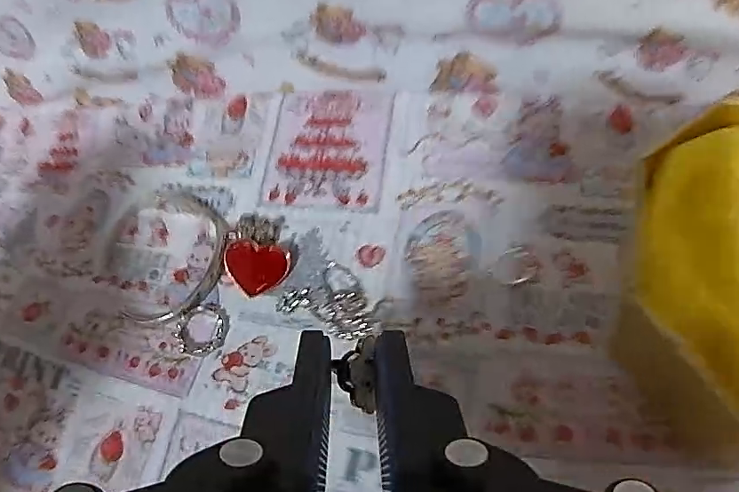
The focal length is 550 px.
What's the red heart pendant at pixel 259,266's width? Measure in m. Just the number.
0.026
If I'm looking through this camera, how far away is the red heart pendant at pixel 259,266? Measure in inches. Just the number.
8.4
